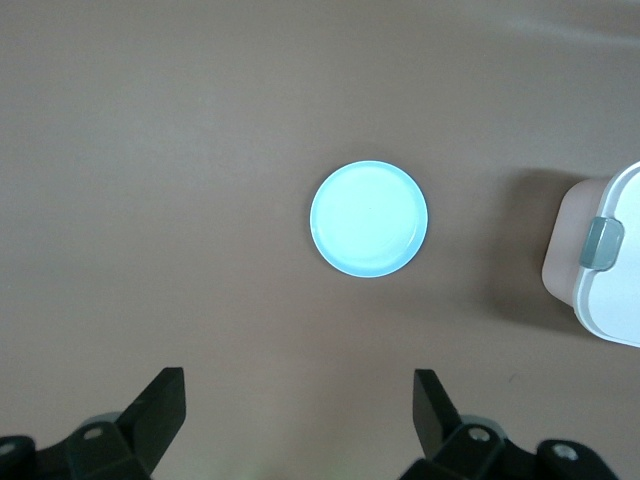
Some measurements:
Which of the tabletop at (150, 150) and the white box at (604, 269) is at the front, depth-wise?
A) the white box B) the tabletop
A
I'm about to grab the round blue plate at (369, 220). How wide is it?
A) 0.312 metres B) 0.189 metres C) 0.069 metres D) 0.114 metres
B
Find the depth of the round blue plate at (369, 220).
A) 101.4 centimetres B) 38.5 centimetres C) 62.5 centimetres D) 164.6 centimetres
C
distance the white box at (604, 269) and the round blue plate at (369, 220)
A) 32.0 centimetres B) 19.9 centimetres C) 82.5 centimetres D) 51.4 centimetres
A
